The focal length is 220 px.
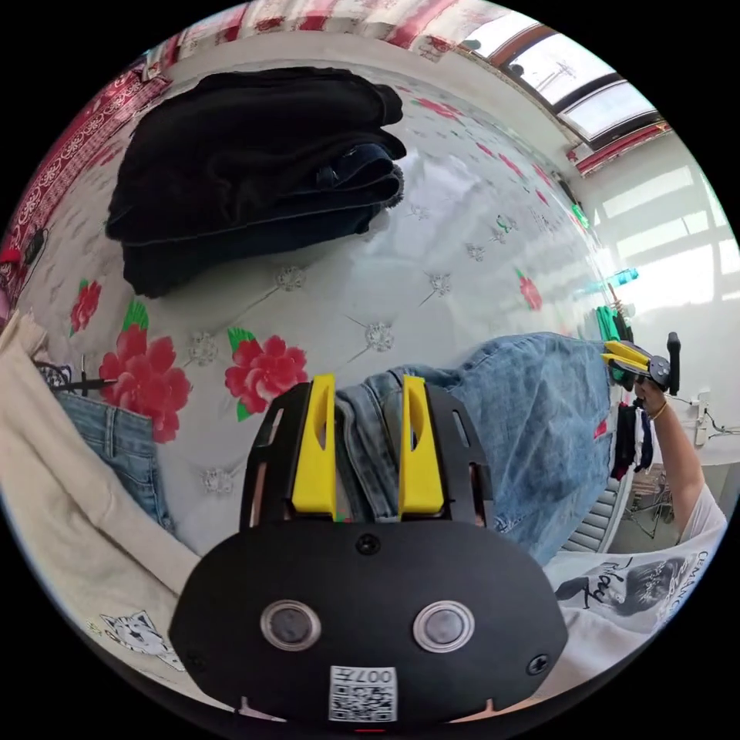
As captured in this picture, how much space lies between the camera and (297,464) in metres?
0.071

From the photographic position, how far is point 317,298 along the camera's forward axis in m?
0.216

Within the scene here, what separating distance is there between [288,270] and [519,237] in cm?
50.6

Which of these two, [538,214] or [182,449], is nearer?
[182,449]

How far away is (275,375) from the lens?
0.196m

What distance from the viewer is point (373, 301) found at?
235 millimetres

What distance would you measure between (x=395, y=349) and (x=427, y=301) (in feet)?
0.264

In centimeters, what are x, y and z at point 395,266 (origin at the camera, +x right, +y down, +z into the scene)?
(3.0, -13.7, 25.0)

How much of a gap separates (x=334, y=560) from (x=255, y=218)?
18.7 cm

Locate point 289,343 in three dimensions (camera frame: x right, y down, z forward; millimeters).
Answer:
(-81, -32, 203)

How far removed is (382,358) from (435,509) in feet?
0.598

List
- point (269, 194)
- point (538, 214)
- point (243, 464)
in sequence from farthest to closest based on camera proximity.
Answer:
point (538, 214) → point (243, 464) → point (269, 194)

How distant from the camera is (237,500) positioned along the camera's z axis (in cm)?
17.0

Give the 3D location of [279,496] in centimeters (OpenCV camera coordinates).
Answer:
(-3.0, 3.9, 6.1)

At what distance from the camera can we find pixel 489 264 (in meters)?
0.309

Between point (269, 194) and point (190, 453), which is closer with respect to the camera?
point (269, 194)

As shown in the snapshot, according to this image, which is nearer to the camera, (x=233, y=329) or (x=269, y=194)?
(x=269, y=194)

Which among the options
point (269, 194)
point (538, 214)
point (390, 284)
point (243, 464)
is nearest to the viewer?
point (269, 194)

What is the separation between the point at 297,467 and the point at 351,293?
0.658ft

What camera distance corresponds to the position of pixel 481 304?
289 millimetres

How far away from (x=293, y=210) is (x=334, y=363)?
0.143m

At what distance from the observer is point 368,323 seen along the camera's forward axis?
0.757ft

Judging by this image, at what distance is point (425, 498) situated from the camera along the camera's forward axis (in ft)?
0.204
